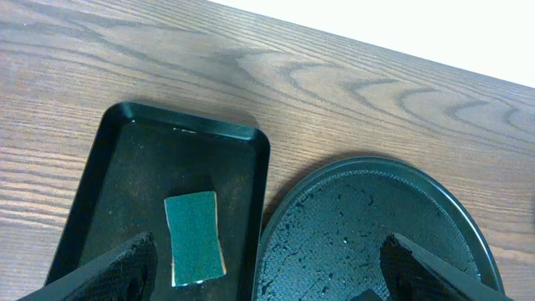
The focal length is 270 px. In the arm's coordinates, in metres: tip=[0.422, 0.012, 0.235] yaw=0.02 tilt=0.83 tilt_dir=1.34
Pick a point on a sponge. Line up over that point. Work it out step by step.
Sponge: pixel (194, 237)
Where the gripper would land: (213, 246)
Offset right in the picture ≈ -0.021 m
Offset up in the picture ≈ 0.009 m
Picture right, in the arm's axes = (cos(yaw), sin(yaw)) = (cos(0.02), sin(0.02)) = (1.000, 0.020)
Picture up, in the arm's axes = (-sin(yaw), cos(yaw)) = (-0.020, 1.000)
Move = offset right × picture right + offset up × picture up = -0.021 × (1.000, 0.020) + 0.009 × (-0.020, 1.000) = (-0.021, 0.009) m
New position = tip + move = (0.422, 0.012) + (-0.021, 0.009) = (0.401, 0.021) m
Distance to move = √((-0.021)² + 0.009²) = 0.023 m
Lined up before moving (within 0.02 m)? 0.023 ≥ 0.02, so no
